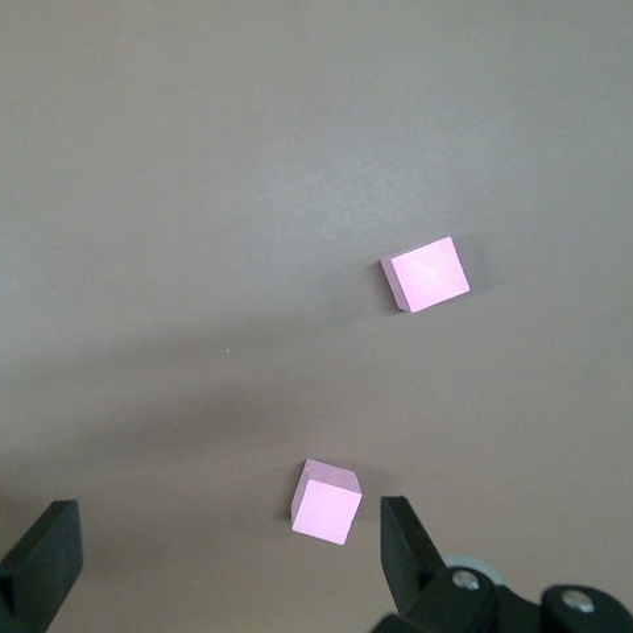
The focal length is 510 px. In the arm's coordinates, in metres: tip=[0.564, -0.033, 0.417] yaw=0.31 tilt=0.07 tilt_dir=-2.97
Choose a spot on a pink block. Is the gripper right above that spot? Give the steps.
Pink block: at (329, 495)
Where the gripper would land: (276, 331)
Error right in the picture ≈ 0.055 m
Error up in the picture ≈ -0.168 m
Picture right, in the arm's axes = (cos(yaw), sin(yaw)) = (cos(0.31), sin(0.31)) = (0.952, 0.305)
Picture up, in the arm's axes = (-sin(yaw), cos(yaw)) = (-0.305, 0.952)
Move = error right × picture right + error up × picture up = 0.055 × (0.952, 0.305) + (-0.168) × (-0.305, 0.952) = (0.104, -0.143) m
New position = tip + move = (0.564, -0.033) + (0.104, -0.143) = (0.668, -0.176) m
Distance to move = √(0.104² + (-0.143)²) = 0.177 m
Lined up (within 0.02 m)? 0.177 ≥ 0.02, so no
